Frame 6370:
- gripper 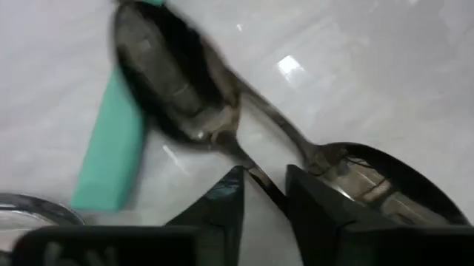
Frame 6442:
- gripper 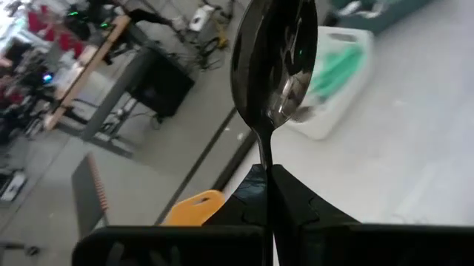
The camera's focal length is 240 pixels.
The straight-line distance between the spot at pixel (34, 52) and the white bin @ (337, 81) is 291.7 cm.
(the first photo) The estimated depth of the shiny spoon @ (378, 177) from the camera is 10.8 cm.
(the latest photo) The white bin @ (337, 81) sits 43.8 cm from the camera.
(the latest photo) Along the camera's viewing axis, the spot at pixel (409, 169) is 34.0 cm out.
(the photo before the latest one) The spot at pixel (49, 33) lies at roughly 10.8 cm from the camera.
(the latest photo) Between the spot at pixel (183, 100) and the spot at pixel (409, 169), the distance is 240.3 cm.
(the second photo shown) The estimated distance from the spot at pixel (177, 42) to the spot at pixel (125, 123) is 114.7 cm.
